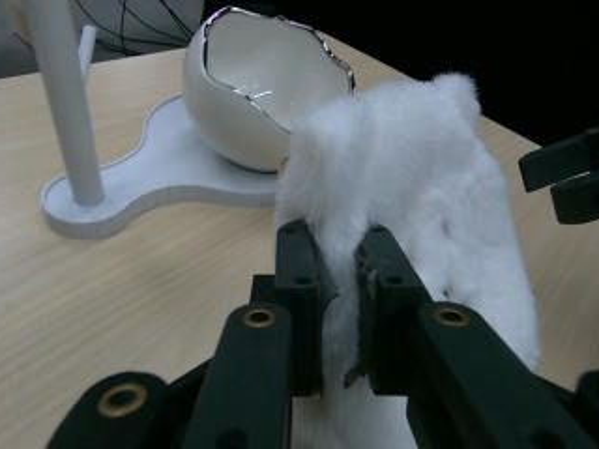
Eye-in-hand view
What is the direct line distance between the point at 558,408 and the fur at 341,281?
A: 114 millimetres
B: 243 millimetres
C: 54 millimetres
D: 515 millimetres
C
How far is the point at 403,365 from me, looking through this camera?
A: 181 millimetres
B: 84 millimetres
B
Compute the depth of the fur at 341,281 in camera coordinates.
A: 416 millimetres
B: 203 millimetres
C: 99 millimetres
C
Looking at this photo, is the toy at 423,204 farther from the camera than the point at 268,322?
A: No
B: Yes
B
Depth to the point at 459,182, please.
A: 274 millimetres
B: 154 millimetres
B
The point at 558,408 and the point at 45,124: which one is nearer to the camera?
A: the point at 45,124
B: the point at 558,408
B
